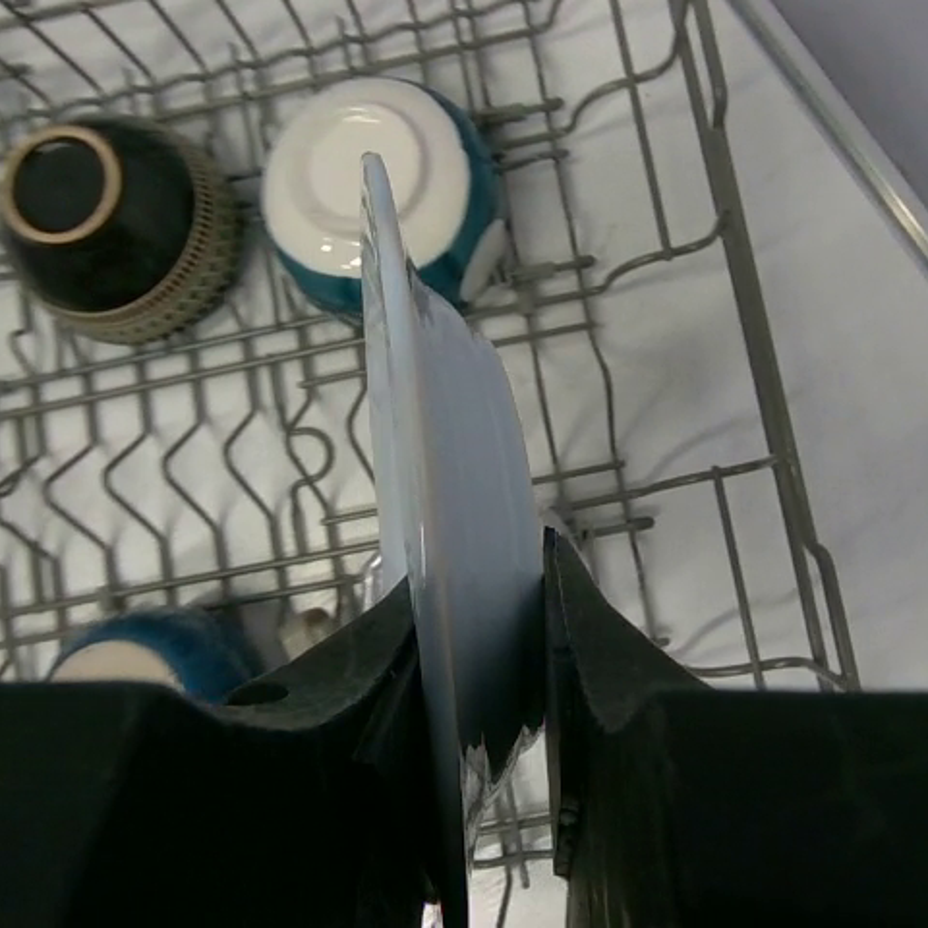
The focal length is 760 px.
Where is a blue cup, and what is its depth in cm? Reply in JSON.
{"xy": [439, 163], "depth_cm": 31.9}
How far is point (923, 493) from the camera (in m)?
0.363
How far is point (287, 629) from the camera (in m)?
0.327
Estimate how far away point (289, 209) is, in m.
0.325
